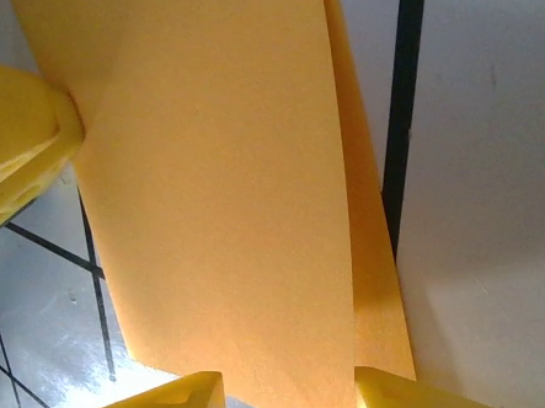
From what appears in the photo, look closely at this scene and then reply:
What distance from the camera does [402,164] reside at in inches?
3.23

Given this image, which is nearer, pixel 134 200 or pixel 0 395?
pixel 134 200

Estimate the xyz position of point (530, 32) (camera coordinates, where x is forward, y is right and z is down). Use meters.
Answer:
(0.065, 0.035, -0.023)

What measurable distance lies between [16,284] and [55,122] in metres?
0.124

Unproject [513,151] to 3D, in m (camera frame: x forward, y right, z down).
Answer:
(0.071, 0.035, -0.008)

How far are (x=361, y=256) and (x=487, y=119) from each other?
34 mm

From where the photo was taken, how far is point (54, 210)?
0.536 feet

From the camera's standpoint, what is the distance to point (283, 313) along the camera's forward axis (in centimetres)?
10.9

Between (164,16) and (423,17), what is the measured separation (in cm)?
5.7

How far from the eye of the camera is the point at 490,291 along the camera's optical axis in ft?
0.261

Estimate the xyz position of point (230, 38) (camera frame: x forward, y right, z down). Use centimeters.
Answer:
(9.6, -0.8, -3.2)

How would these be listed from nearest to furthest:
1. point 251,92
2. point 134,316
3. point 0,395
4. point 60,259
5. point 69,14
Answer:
point 251,92
point 69,14
point 134,316
point 60,259
point 0,395

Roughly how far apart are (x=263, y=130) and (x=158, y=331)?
0.076m

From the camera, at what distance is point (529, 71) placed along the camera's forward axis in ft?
0.219

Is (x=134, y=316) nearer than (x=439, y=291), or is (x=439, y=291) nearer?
(x=439, y=291)

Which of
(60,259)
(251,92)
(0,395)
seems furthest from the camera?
(0,395)

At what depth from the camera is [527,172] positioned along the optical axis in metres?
0.071

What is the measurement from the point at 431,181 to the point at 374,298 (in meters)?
0.026

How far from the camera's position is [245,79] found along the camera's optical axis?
9.7 cm

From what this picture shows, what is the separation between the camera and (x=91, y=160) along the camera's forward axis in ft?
0.452

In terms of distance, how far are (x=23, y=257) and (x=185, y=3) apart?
5.41 inches

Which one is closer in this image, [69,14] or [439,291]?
[439,291]

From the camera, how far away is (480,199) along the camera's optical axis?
76 millimetres
